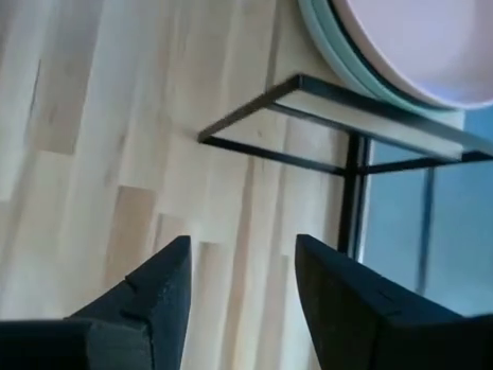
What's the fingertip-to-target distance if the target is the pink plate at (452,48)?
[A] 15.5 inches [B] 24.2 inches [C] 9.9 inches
[C]
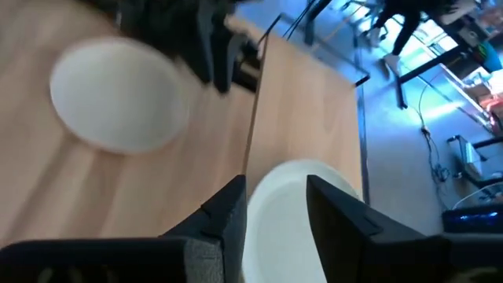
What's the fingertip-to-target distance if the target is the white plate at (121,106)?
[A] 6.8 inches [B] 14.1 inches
[B]
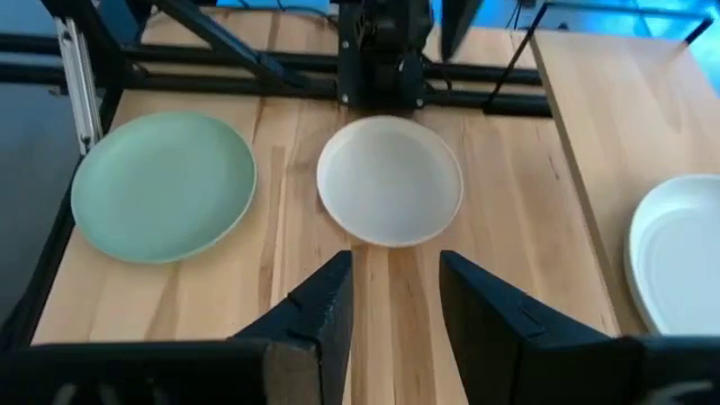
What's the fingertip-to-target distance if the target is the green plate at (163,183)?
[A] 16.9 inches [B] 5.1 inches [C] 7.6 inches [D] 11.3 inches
[A]
